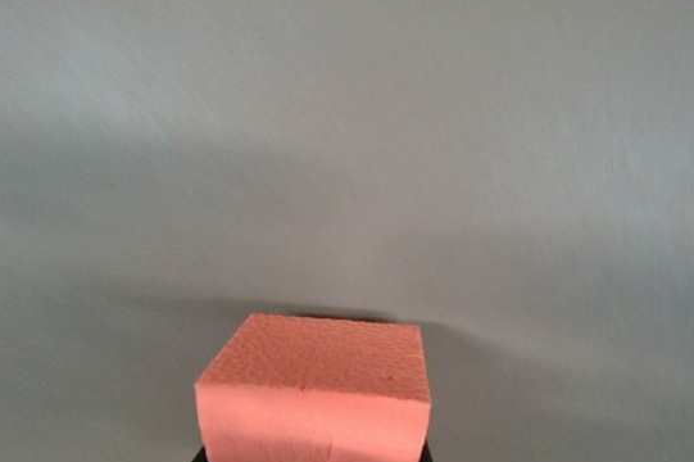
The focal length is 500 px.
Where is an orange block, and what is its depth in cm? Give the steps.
Pixel: (313, 404)
Endpoints: (207, 449), (421, 449)
Size in pixels = 421 − 207 = 214 px
Real size ≈ 5.4 cm
Distance from the camera = focal length × real size ÷ size in pixels = 500 × 5.4 ÷ 214 = 12.6 cm
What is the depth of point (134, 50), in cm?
17.9
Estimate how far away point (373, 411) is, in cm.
11.9
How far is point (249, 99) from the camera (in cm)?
17.9
